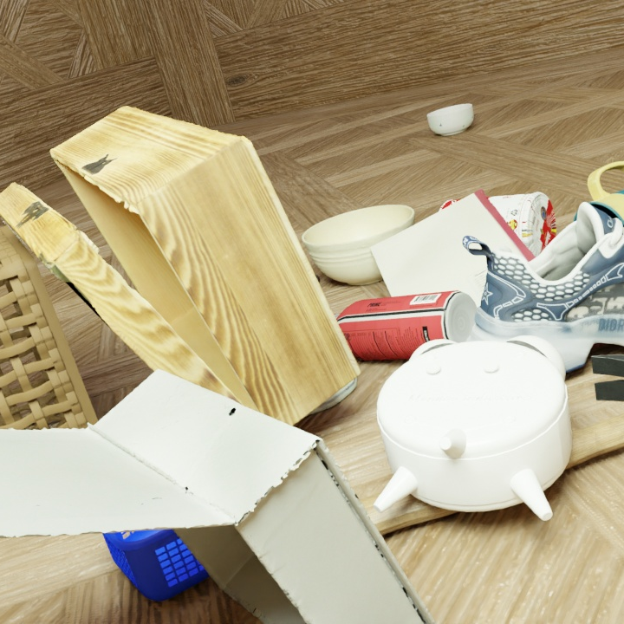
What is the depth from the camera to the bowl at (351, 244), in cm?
104.9
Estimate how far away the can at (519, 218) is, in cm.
95.6
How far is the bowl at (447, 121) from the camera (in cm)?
182.9
